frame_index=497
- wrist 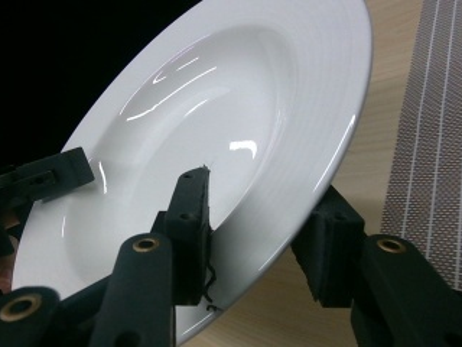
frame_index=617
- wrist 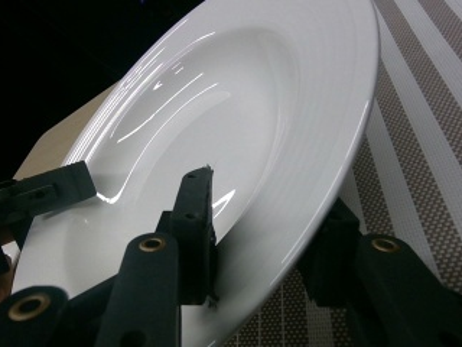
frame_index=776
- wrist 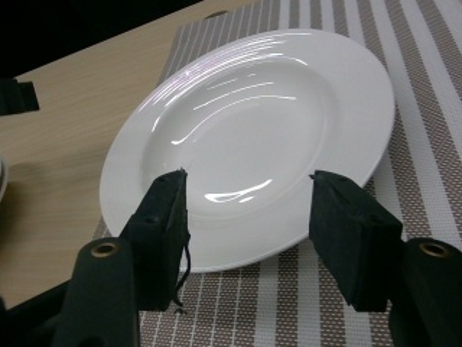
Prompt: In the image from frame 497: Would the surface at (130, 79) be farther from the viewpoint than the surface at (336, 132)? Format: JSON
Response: {"answer": true}

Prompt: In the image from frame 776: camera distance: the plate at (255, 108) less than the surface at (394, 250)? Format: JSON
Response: {"answer": false}

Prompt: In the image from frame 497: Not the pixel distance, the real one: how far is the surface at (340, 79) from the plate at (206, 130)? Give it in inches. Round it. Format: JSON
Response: {"answer_in": 4}

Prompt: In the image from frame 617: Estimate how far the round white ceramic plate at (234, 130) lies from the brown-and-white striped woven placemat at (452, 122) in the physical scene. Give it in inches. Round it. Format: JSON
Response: {"answer_in": 4}

